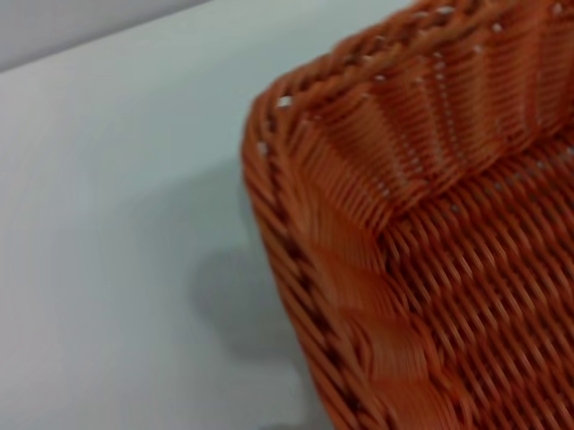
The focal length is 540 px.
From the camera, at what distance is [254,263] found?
0.985ft

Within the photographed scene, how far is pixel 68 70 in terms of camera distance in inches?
13.93

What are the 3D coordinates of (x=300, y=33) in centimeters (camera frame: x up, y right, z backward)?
(11.7, 1.3, -34.8)

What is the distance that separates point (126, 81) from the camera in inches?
13.64

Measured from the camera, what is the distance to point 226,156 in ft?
1.039

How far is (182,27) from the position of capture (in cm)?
36.4

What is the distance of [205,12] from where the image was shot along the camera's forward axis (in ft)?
1.204

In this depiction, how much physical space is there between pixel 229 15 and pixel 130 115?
9.6cm

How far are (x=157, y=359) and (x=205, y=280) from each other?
0.048m

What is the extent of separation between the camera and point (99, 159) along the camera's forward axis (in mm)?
322

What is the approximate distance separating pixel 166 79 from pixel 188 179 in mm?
76

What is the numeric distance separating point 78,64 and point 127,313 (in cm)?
16.9

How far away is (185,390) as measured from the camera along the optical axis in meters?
0.285

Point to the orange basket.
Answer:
(421, 233)

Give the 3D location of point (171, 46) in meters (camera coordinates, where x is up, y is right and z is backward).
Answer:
(0.111, -0.071, -0.357)
